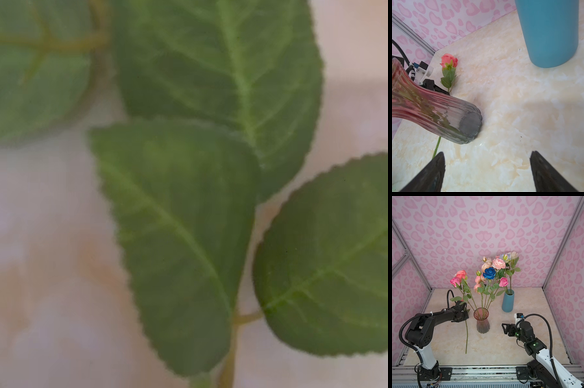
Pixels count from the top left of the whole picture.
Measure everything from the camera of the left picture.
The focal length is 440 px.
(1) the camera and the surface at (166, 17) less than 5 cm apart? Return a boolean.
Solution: false
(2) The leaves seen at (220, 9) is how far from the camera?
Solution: 7.6 cm
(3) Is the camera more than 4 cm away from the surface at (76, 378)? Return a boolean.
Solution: true
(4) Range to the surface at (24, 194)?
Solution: 8.9 cm
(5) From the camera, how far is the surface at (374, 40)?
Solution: 10.4 cm
